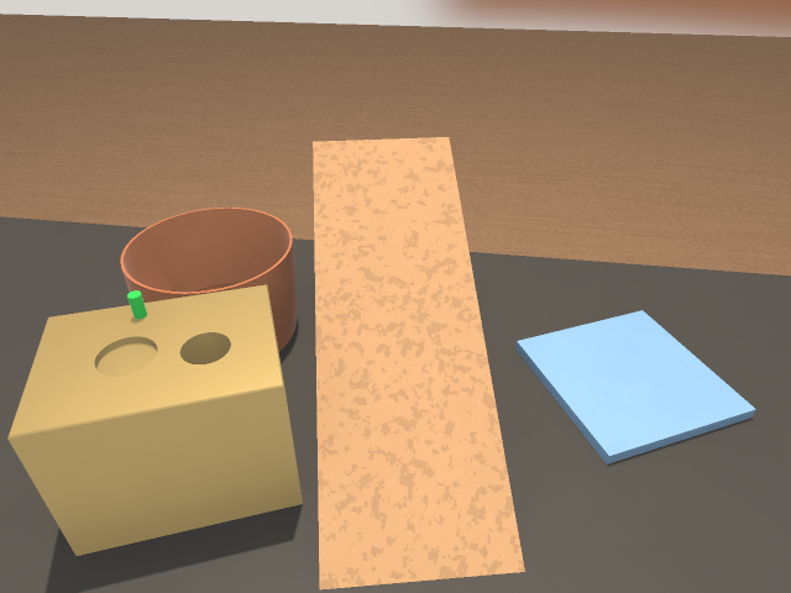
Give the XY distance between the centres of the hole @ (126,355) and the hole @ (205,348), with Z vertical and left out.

28 millimetres

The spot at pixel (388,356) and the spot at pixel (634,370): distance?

128 millimetres

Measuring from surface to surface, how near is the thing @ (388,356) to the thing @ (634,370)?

28 millimetres

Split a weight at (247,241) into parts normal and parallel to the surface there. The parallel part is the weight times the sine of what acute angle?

88 degrees

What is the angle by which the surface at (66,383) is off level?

0 degrees

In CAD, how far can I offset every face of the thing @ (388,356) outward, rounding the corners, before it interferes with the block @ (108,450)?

7 millimetres

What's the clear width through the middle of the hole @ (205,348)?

18 millimetres

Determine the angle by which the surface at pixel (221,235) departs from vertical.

2 degrees

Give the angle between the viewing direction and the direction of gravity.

54 degrees

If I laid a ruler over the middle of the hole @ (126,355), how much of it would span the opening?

21 millimetres

